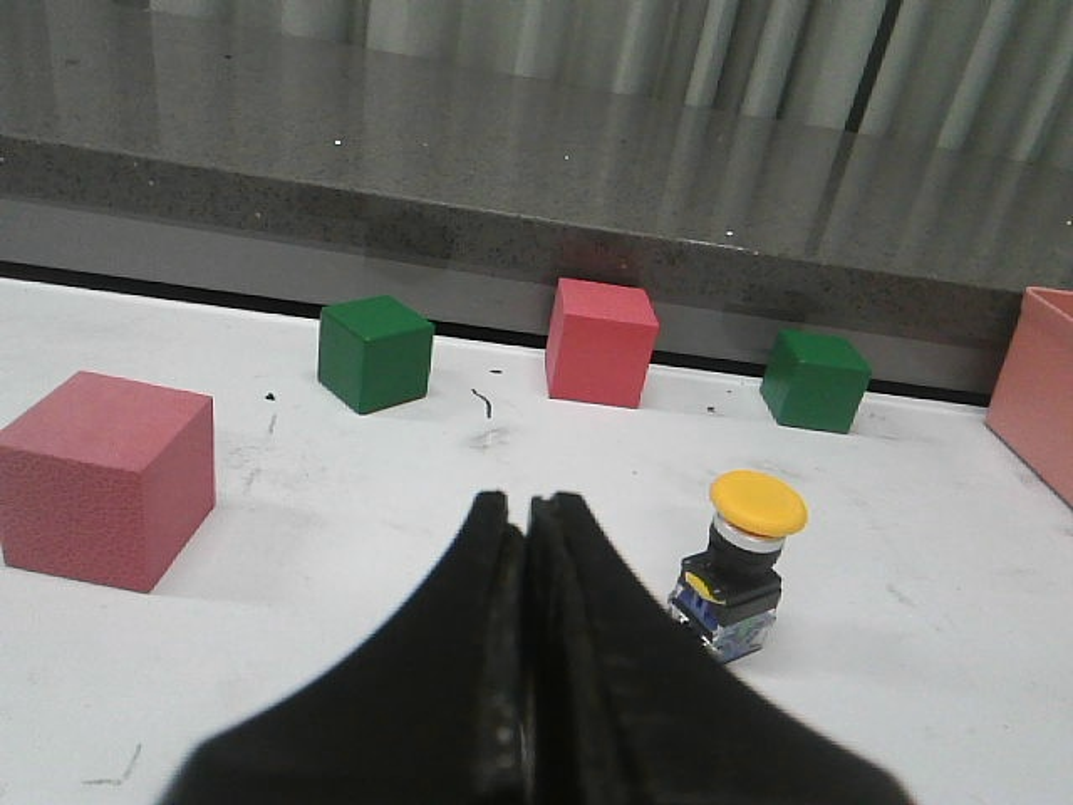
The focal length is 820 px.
1. From the camera's view, which side of the yellow cap at (755, 502) should you push, right or left, to slide it toward the green cube at (374, 361)?
A) right
B) left
A
2. Moving your eyes upward from the bottom of the picture, which do you hit first: the green cube at (374, 361) or the yellow cap at (755, 502)?
A) the green cube
B) the yellow cap
B
3. If the photo were rotated 180 degrees, which side would the green cube at (374, 361) end up on, right or left?
A) left
B) right
B
